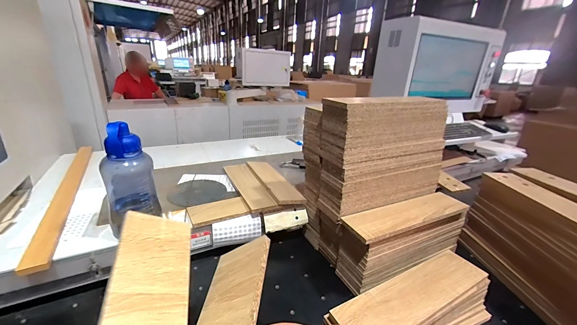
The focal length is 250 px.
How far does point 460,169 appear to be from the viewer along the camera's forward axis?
3.980 feet

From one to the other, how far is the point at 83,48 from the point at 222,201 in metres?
1.72

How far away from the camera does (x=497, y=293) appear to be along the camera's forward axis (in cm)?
61.9

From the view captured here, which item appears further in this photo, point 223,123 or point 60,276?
point 223,123

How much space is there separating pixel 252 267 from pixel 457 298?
1.471ft

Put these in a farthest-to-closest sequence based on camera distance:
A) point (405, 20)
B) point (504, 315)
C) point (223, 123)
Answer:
point (223, 123) > point (405, 20) > point (504, 315)

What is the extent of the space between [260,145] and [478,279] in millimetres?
962

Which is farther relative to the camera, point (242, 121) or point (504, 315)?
point (242, 121)

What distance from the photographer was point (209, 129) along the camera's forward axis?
7.781ft

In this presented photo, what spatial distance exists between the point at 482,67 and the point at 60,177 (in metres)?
1.72

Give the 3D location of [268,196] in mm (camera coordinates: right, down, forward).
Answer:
(-58, 102, 746)

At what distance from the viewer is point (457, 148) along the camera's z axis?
129.6cm

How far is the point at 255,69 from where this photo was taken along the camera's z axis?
274.5 centimetres

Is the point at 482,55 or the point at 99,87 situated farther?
the point at 99,87

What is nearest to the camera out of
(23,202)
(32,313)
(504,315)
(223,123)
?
(32,313)

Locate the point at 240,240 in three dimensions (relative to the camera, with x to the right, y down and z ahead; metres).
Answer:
(-0.131, 0.214, 0.689)

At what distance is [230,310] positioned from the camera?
0.29 metres

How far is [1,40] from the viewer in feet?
2.30

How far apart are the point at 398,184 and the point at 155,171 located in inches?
32.51

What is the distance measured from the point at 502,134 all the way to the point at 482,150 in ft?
0.38

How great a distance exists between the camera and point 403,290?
19.54 inches

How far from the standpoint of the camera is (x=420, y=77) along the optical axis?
1148 millimetres

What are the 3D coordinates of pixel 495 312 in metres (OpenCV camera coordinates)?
(0.478, 0.347, 0.581)
